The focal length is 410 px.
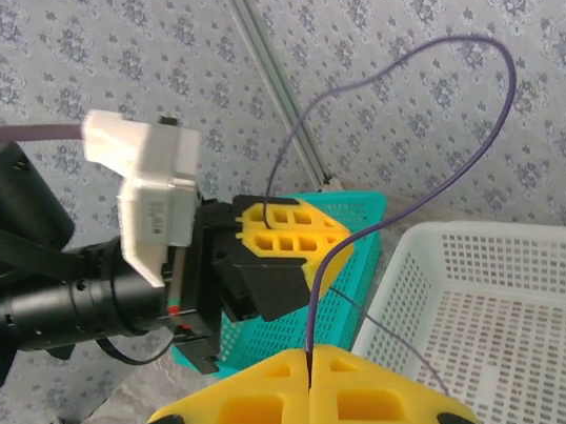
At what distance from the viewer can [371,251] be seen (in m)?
0.621

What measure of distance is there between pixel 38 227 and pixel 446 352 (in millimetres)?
503

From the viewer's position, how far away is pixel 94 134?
0.610 feet

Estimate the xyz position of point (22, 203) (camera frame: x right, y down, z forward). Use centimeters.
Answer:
(-12.5, -0.4, 20.3)

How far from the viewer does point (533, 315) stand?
1.703 feet

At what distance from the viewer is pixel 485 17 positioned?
473mm

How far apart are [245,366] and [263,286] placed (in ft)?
1.615

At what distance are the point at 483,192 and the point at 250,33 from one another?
51.6 centimetres

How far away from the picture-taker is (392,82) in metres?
0.649

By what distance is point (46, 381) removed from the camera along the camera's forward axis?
73.6cm

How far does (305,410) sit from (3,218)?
7.57 inches

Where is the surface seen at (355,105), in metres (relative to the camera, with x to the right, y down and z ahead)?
(0.134, -0.197, 0.755)

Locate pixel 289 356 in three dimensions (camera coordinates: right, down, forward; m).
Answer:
(0.002, 0.030, 0.085)

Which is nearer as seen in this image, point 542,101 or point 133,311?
point 133,311

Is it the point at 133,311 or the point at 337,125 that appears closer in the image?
the point at 133,311

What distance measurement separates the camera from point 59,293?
0.751 ft

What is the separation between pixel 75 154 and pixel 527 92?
2.185ft

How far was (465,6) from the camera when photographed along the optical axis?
48.2cm

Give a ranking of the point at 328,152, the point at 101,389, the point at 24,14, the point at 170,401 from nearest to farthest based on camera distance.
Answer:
the point at 24,14 < the point at 170,401 < the point at 101,389 < the point at 328,152

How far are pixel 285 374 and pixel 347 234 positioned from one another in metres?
0.156

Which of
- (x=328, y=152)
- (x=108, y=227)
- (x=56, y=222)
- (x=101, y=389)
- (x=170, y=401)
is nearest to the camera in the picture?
(x=56, y=222)

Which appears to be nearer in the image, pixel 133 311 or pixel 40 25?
pixel 133 311

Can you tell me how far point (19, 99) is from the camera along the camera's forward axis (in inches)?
24.12
